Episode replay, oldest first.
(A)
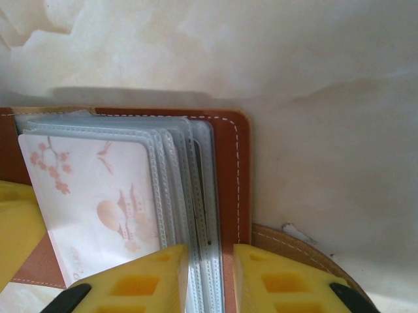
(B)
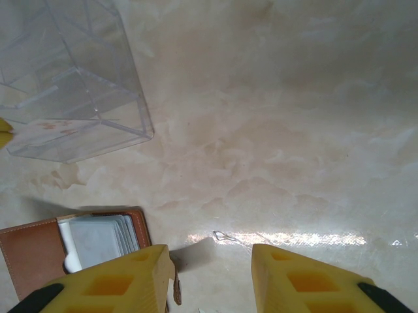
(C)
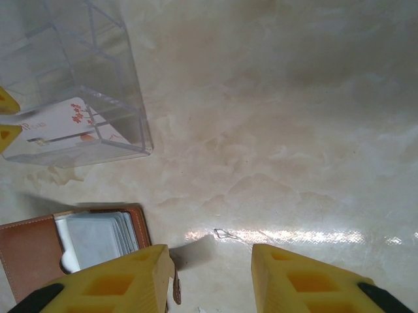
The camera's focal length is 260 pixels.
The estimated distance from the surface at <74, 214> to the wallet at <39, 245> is 2.2 inches.
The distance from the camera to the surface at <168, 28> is 6.7 inches.
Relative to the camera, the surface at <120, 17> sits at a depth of 7.2 inches.
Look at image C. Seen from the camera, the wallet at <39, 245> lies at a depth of 9.9 inches.
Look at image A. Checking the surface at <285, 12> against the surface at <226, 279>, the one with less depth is the surface at <285, 12>.
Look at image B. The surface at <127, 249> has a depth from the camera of 8.6 inches.
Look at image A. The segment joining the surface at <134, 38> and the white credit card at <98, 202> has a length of 2.2 inches.
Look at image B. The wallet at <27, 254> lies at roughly 10.1 inches from the camera.
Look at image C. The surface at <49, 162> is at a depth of 9.5 inches.
